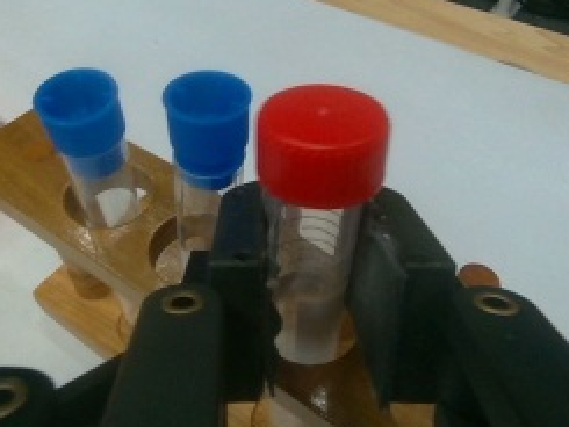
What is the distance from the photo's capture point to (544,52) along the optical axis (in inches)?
14.52

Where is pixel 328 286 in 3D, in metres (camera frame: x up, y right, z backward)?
(-0.011, 0.007, -0.079)

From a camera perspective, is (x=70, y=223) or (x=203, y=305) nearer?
(x=203, y=305)

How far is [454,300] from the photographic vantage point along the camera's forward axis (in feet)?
0.234

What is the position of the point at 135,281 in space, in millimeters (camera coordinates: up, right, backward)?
(-15, -32, -106)

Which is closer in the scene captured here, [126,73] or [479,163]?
[479,163]

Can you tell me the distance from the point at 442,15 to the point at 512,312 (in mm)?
382

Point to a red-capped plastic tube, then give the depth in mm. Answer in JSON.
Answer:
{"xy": [321, 200], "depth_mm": 65}

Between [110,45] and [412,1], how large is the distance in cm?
24.5

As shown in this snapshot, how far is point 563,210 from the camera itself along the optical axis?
0.803 feet

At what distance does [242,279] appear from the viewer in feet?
0.240

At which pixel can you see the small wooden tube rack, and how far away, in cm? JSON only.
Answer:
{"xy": [17, 170], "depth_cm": 13.1}

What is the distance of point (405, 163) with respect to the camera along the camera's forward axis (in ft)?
0.854

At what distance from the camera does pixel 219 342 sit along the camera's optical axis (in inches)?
2.46

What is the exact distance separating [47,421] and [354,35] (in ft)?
1.066

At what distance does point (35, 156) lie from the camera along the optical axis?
5.29 inches

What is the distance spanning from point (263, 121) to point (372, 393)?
48 millimetres

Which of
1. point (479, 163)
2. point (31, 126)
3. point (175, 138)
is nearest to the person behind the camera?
point (175, 138)

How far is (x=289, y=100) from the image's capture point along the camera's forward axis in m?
0.067
